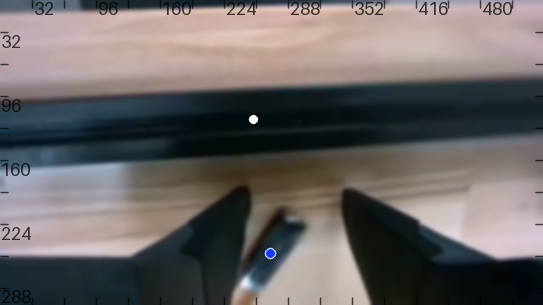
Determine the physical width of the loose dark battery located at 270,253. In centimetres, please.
about 1.4 cm
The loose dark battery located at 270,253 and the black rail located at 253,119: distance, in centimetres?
about 5.6 cm
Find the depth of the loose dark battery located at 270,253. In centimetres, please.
about 10.7 cm
